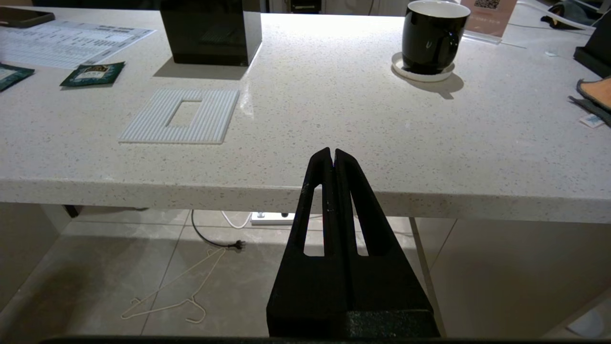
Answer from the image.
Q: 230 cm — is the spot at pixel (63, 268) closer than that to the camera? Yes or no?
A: yes
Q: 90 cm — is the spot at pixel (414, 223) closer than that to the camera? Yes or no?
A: no
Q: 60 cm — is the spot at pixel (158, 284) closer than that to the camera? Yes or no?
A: no
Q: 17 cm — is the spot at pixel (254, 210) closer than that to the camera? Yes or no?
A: no
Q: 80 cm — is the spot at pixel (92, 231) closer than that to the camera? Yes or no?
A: no
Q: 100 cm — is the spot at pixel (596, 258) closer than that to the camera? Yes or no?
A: yes
